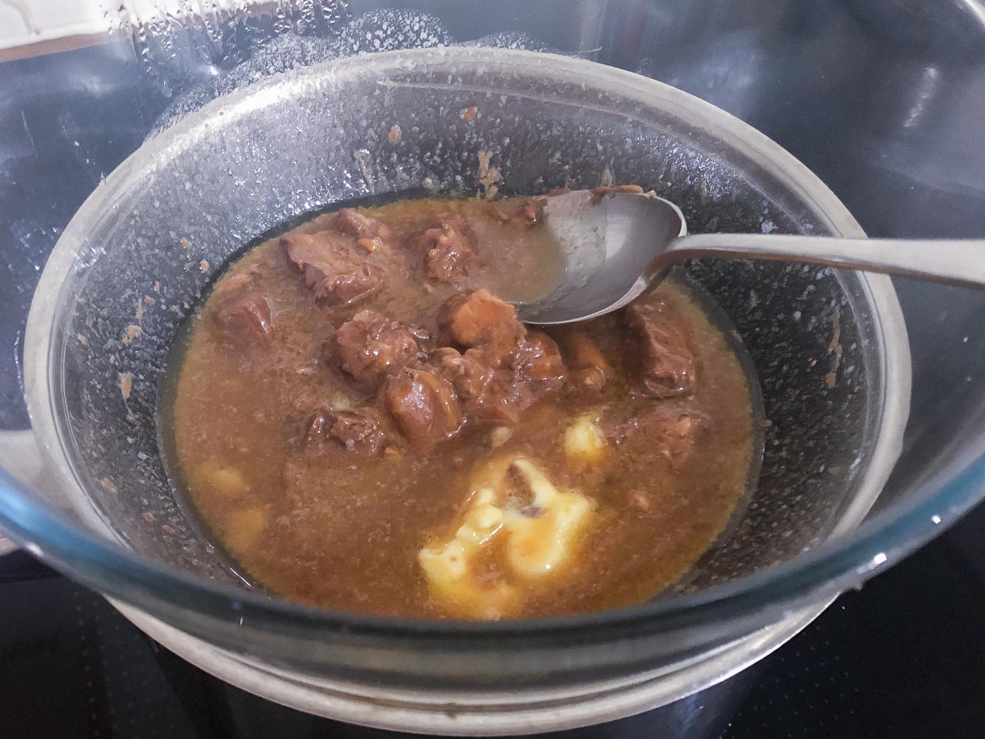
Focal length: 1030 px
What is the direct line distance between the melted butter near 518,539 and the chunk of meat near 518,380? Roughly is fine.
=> 5 centimetres
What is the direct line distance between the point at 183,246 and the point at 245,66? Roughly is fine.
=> 6 centimetres
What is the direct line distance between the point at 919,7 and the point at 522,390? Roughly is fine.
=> 16 centimetres
